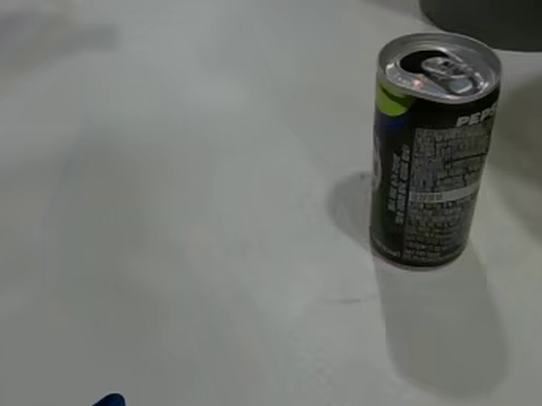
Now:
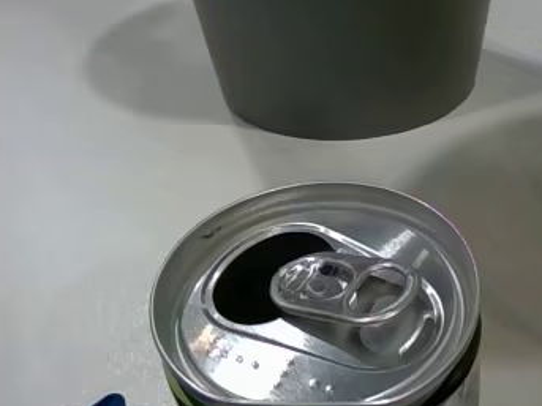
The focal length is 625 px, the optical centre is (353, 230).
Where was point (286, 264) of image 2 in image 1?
[430, 58]
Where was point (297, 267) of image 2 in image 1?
[434, 59]
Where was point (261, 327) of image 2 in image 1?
[413, 73]
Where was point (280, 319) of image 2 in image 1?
[421, 73]
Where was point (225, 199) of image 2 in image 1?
hidden
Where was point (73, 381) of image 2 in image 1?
[298, 130]
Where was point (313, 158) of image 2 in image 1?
hidden
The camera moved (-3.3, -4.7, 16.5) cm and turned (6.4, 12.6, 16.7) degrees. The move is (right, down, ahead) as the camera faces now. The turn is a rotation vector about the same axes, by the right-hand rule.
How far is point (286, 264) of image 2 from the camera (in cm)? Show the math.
In image 1: (430, 58)
Lens distortion: small
Without the rotation = (430, 58) rotated by (-6.4, -12.6, -16.7) degrees = (252, 135)
Shift in y = 135 - 264 = -129 px
Pixels from centre = 135 - 230 = -95 px
Depth = (focal length * move down - pixels from centre * move ahead) / shift = (625 * (-4.7) - (-95) * 16.5) / (-129) = (-2937.5 - (-1567.5)) / (-129) = -1370 / (-129) = 10.6 cm
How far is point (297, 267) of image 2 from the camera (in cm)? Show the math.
In image 1: (434, 59)
Lens distortion: small
Without the rotation = (434, 59) rotated by (-6.4, -12.6, -16.7) degrees = (256, 135)
Shift in y = 135 - 267 = -132 px
Pixels from centre = 135 - 230 = -95 px
Depth = (focal length * move down - pixels from centre * move ahead) / shift = (625 * (-4.7) - (-95) * 16.5) / (-132) = (-2937.5 - (-1567.5)) / (-132) = -1370 / (-132) = 10.4 cm
